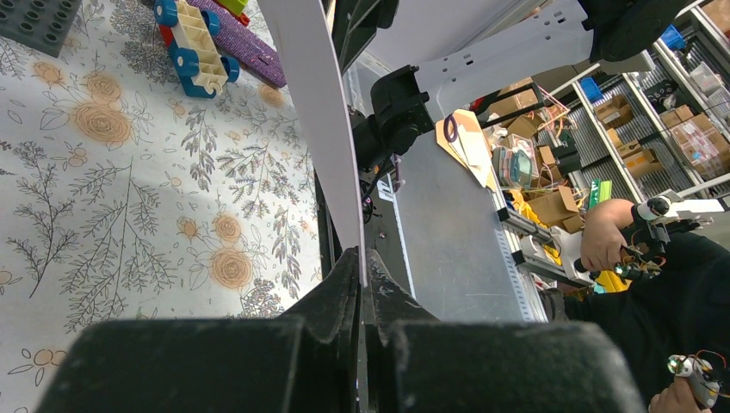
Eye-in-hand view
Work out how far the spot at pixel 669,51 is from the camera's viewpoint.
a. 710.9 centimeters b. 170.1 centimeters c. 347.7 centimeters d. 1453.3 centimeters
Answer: c.
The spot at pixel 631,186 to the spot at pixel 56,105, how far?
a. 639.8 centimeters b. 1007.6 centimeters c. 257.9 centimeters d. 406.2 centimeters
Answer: d.
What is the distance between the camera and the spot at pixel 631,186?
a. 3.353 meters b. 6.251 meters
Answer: a.
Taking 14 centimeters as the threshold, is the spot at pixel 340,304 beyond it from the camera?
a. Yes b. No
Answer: b.
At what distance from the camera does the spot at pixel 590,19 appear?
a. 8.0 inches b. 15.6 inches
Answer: b.
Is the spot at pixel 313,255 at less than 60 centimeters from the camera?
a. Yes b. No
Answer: a.
